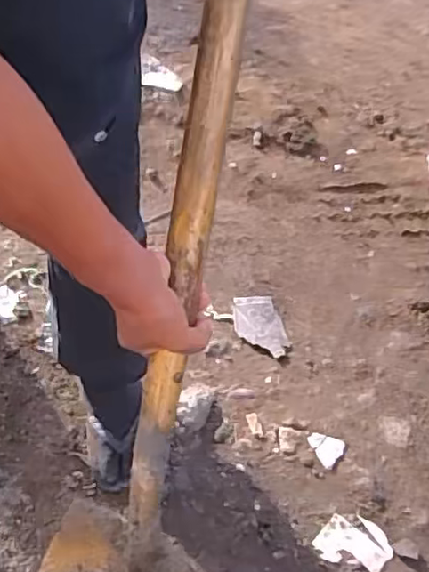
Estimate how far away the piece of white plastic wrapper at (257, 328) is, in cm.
106.4
